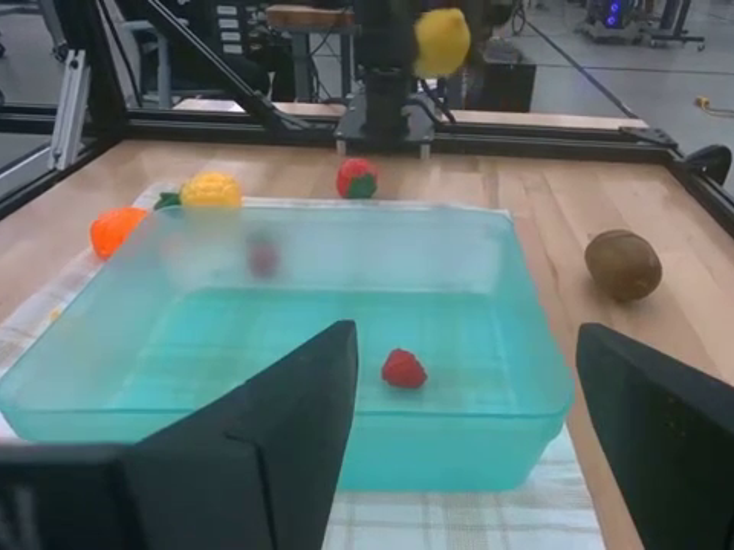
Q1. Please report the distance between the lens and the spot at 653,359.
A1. It's 8.0 cm away.

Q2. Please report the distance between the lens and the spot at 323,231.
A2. It's 37.6 cm away.

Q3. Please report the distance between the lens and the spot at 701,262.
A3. It's 42.5 cm away.

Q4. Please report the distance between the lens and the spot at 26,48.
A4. It's 420.6 cm away.

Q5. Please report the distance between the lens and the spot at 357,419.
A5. It's 21.5 cm away.

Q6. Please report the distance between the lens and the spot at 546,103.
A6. It's 357.5 cm away.

